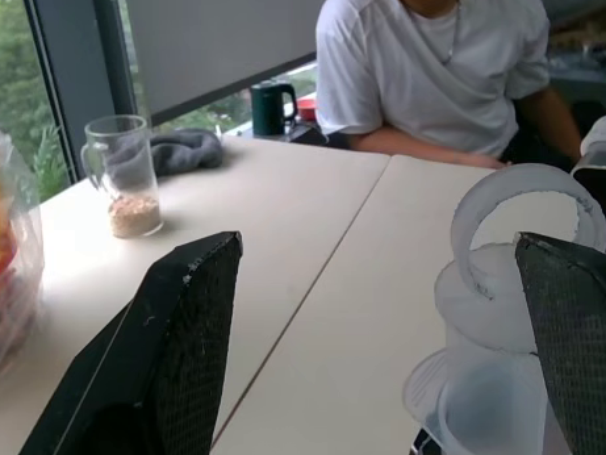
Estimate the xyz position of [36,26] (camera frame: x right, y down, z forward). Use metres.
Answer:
(-0.602, -0.454, 1.176)

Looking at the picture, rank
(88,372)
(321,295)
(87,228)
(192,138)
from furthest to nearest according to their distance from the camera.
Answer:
(192,138) > (87,228) > (321,295) > (88,372)

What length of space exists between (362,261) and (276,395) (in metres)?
0.191

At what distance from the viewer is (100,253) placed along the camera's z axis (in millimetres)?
547

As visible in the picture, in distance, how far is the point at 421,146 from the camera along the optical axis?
1.006m

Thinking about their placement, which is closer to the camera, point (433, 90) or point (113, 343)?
point (113, 343)

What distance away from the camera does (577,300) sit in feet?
0.253

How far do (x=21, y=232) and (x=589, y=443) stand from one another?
43.8 centimetres

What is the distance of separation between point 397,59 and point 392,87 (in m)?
0.053

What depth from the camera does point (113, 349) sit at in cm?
6.6

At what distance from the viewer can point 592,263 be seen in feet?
0.249

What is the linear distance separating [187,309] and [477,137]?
3.378ft

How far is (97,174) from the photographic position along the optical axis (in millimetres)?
582

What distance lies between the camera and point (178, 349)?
0.069 meters

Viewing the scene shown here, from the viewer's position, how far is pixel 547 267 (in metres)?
0.089

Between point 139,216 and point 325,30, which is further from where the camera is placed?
point 325,30

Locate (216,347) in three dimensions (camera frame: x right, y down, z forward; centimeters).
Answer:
(-1.4, 2.0, 8.7)

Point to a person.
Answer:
[441,37]
